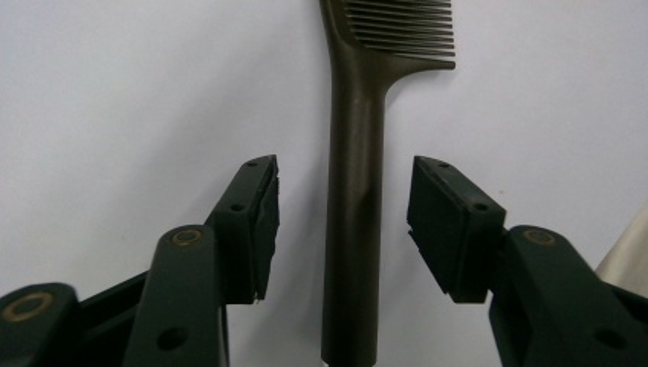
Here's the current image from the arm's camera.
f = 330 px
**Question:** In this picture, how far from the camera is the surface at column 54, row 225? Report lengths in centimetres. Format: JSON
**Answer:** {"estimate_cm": 12.0}

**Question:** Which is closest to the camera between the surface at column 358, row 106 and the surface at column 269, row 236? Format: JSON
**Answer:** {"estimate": "surface at column 269, row 236"}

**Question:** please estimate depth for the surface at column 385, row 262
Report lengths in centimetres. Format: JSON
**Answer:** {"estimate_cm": 12.6}

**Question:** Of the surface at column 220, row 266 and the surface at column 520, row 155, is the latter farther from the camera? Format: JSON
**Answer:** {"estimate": true}

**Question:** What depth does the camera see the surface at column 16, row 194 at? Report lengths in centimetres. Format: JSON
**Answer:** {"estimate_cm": 12.0}

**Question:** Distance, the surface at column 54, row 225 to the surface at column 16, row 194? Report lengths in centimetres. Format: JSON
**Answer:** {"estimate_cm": 1.7}

